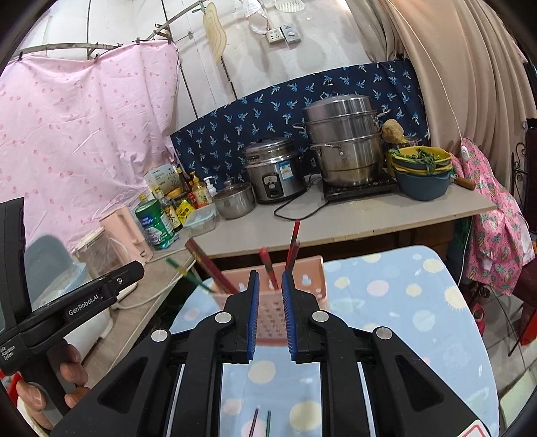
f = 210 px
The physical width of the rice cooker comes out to 9.0 in.
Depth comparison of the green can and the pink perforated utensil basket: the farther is the green can.
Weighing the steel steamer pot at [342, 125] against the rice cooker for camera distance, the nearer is the steel steamer pot.
